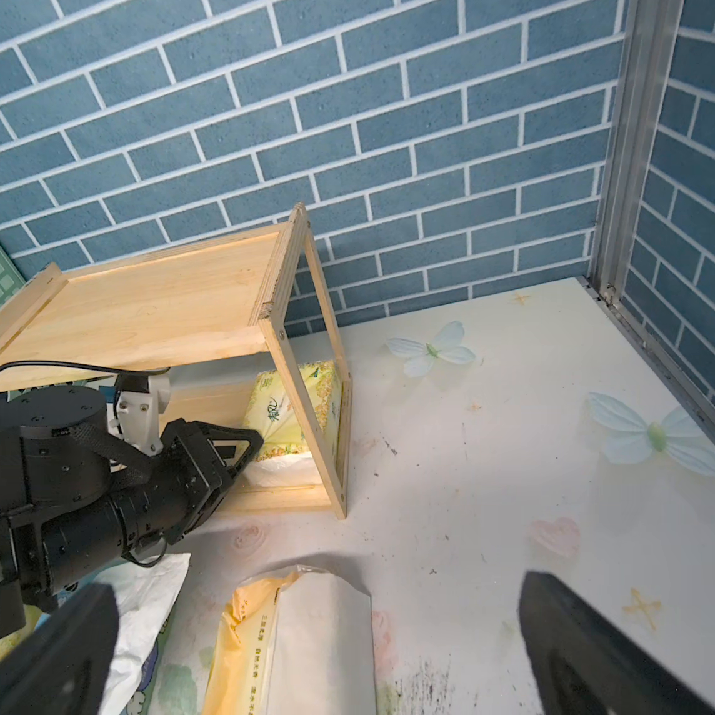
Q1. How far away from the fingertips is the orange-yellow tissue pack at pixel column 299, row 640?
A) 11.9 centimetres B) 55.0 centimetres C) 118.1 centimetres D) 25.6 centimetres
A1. D

